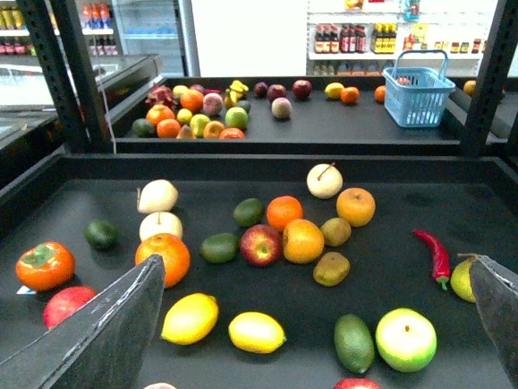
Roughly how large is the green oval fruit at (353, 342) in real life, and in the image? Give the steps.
True span ≈ 8.3 cm
Edge pixels: (347, 315), (361, 373)
Apparent span = √((361 - 347)² + (373 - 315)²) = 60 px
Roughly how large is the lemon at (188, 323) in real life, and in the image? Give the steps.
True span ≈ 7.8 cm
Edge pixels: (182, 344), (199, 293)
Apparent span = √((199 - 182)² + (344 - 293)²) = 54 px
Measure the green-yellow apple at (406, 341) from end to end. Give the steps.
True span ≈ 8.6 cm
Edge pixels: (406, 308), (406, 371)
Apparent span = 371 - 308 = 63 px
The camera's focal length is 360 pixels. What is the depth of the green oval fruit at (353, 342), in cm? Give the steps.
Depth = focal length · true span / apparent span = 360 · 8.3 / 60 = 49.8 cm
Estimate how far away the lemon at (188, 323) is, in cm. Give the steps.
Depth = focal length · true span / apparent span = 360 · 7.8 / 54 = 52.0 cm
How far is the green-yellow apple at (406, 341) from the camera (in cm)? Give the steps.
Depth = focal length · true span / apparent span = 360 · 8.6 / 63 = 49.1 cm
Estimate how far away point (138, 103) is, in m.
1.442
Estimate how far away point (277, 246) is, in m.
0.692
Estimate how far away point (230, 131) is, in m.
1.202
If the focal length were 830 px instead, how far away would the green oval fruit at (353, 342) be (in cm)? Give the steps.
Depth = focal length · true span / apparent span = 830 · 8.3 / 60 = 114.8 cm
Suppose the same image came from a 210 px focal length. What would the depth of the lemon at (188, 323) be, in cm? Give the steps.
Depth = focal length · true span / apparent span = 210 · 7.8 / 54 = 30.3 cm
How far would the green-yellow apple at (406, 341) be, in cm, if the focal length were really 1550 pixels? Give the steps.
Depth = focal length · true span / apparent span = 1550 · 8.6 / 63 = 211.6 cm
